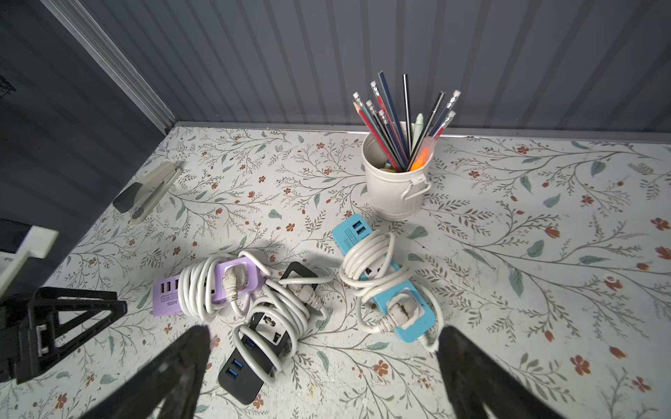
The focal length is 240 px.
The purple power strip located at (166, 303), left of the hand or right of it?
left
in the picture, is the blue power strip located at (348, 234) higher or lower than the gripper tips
higher
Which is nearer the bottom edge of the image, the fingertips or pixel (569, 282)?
the fingertips
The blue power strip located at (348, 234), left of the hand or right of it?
right
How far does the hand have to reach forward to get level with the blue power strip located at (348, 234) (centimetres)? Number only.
20.8
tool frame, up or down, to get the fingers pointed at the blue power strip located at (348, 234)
down
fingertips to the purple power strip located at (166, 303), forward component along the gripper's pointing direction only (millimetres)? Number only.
182
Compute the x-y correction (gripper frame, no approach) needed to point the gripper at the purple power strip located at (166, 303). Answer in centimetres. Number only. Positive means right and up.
-23.3, -18.4
